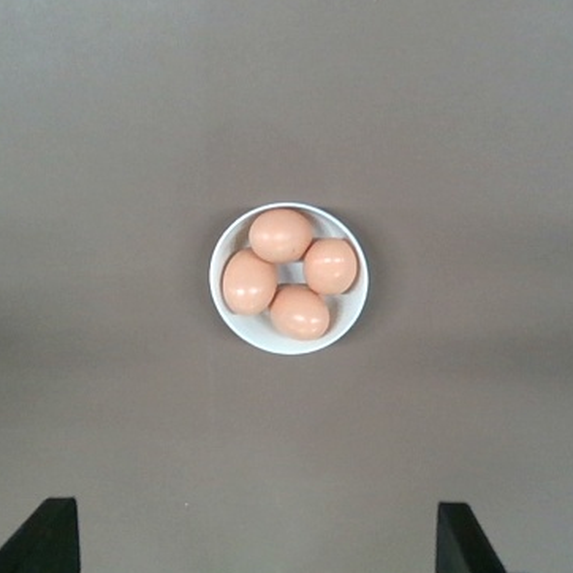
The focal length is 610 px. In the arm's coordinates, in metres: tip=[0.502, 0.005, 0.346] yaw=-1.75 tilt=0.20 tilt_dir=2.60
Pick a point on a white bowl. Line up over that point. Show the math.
White bowl: pixel (287, 279)
Where the gripper would land: (313, 250)
Error right in the picture ≈ -0.021 m
Error up in the picture ≈ -0.029 m
Picture right, in the arm's axes = (cos(yaw), sin(yaw)) = (cos(-1.75), sin(-1.75)) = (-0.178, -0.984)
Picture up, in the arm's axes = (-sin(yaw), cos(yaw)) = (0.984, -0.178)
Move = error right * picture right + error up * picture up = -0.021 * (-0.178, -0.984) + (-0.029) * (0.984, -0.178) = (-0.025, 0.026) m
Target = tip + move = (0.502, 0.005) + (-0.025, 0.026) = (0.477, 0.031) m
Length of the move = sqrt((-0.025)^2 + 0.026^2) = 0.036 m
Lined up before the move (within 0.02 m)? 0.036 >= 0.02, so no
